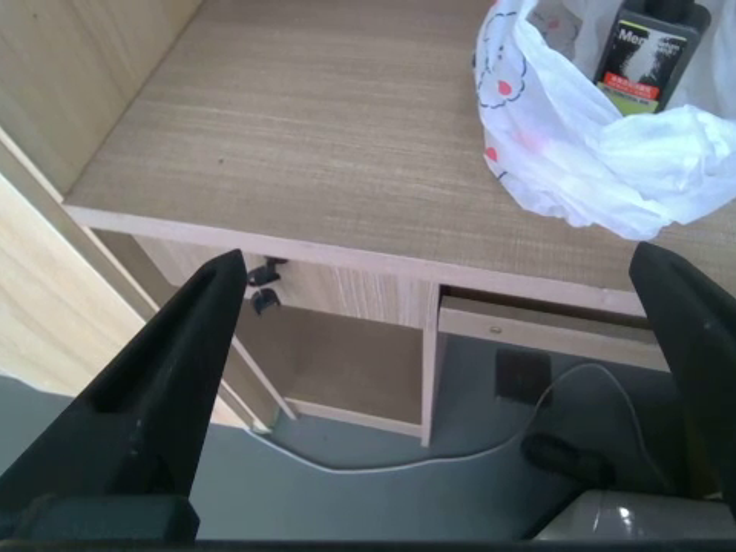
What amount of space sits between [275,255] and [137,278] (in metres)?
0.22

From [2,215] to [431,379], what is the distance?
0.50m

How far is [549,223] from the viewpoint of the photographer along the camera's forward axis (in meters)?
0.39

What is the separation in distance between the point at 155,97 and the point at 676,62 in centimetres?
45.6

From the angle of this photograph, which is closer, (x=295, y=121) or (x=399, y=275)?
(x=399, y=275)

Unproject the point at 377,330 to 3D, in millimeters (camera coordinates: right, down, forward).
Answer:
(20, 110, 997)

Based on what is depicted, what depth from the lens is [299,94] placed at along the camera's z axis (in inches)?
19.15

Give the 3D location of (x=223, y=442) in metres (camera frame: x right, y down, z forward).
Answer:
(-0.294, 0.340, 1.024)

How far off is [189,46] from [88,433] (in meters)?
0.55

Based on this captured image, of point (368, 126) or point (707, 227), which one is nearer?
point (707, 227)

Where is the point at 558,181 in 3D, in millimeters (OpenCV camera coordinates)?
(132, -65, 343)

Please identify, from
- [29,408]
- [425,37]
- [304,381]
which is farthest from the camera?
[29,408]

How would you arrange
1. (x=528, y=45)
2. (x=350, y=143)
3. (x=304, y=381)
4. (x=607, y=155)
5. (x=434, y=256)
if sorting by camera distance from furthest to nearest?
(x=304, y=381)
(x=350, y=143)
(x=434, y=256)
(x=528, y=45)
(x=607, y=155)

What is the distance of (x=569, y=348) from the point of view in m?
0.48

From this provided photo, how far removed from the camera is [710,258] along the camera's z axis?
0.36 m

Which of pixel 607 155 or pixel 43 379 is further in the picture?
pixel 43 379

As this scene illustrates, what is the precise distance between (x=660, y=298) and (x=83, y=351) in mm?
795

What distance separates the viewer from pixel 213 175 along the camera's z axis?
0.43 meters

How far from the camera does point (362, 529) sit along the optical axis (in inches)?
36.34

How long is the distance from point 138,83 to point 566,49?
1.366 feet

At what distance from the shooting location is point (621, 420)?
3.201 ft

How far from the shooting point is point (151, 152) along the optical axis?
17.90 inches

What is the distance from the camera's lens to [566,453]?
3.092 feet
